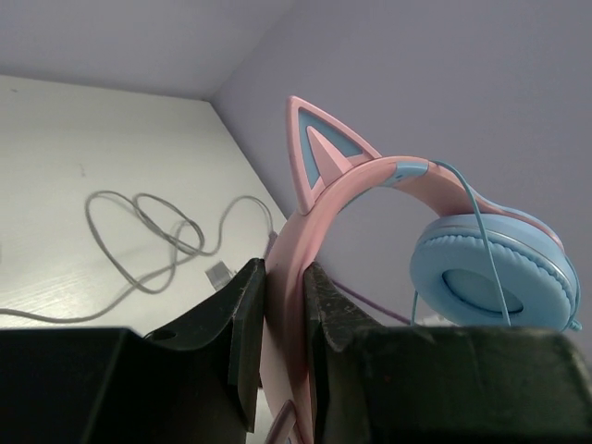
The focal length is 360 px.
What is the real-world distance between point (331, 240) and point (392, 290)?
193 mm

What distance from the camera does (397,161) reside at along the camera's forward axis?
0.573 feet

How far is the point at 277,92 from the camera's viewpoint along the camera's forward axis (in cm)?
89.3

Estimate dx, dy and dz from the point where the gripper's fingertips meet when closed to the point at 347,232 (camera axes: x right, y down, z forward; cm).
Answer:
(12.6, -0.3, 74.5)

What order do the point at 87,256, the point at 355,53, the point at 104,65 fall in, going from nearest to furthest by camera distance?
the point at 87,256 < the point at 104,65 < the point at 355,53

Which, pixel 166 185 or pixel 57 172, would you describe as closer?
pixel 57 172

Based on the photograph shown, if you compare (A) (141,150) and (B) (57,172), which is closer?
(B) (57,172)

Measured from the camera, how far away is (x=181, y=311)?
1.848 feet

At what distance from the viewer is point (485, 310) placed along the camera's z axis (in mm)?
208

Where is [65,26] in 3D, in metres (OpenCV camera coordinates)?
(-0.359, -0.308, 0.550)

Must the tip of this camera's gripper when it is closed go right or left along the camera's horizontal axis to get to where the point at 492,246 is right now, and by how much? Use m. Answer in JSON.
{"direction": "right", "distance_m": 0.105}

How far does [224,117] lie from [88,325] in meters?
0.678

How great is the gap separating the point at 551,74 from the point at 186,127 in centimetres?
74.0

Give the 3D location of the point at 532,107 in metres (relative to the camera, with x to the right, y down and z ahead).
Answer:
(0.434, -0.222, 0.665)

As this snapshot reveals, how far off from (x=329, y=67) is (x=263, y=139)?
0.243 m

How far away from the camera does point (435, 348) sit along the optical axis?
3.3cm

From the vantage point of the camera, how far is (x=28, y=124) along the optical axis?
1.762 feet

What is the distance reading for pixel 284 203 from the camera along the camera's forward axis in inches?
37.57

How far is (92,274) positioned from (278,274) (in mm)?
449

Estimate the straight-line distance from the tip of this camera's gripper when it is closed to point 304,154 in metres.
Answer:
0.048

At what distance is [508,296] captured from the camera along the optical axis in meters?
0.192

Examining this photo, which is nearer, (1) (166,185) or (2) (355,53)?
(1) (166,185)

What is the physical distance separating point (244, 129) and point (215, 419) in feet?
3.092

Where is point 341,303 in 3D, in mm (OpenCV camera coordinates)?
(11, 20, 96)

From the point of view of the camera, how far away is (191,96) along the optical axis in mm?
918

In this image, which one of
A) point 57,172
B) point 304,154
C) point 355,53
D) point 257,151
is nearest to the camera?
point 304,154

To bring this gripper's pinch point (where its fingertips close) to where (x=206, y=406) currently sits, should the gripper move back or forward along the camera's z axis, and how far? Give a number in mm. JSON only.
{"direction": "back", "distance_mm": 83}
